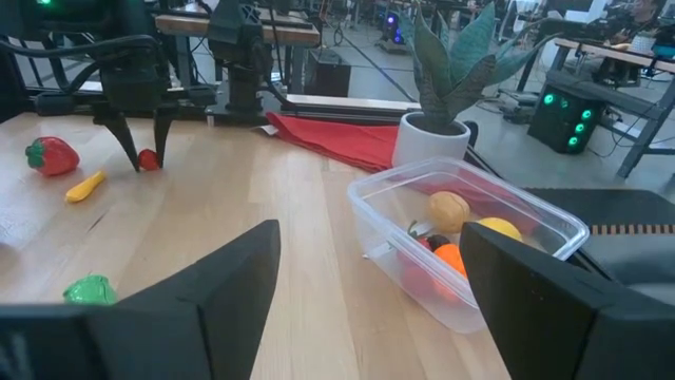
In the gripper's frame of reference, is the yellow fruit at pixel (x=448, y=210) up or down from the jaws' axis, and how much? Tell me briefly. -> Go 9.8 centimetres down.
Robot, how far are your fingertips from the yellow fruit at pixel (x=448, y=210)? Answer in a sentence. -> The distance separating the yellow fruit at pixel (x=448, y=210) from the fingertips is 28.1 centimetres.
